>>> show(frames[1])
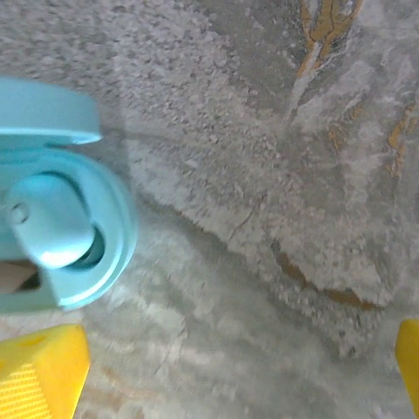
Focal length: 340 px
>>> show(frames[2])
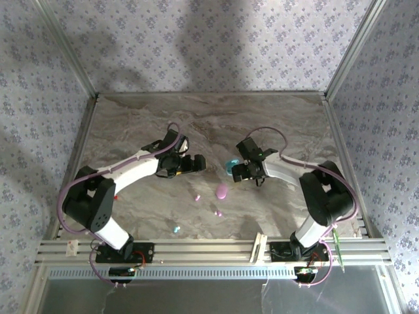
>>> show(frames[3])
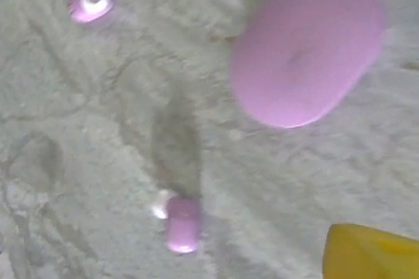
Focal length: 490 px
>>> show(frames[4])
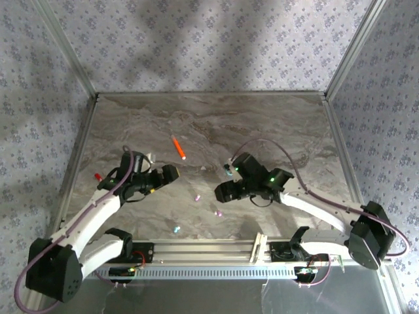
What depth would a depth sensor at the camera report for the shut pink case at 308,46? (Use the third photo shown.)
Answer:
Somewhere near 163 mm.
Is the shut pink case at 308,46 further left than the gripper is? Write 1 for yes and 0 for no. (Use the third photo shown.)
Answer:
0
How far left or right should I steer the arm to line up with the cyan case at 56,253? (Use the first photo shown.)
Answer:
Best guess: 42 mm to the left.
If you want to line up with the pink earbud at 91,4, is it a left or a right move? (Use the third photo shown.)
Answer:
Left, that's it.
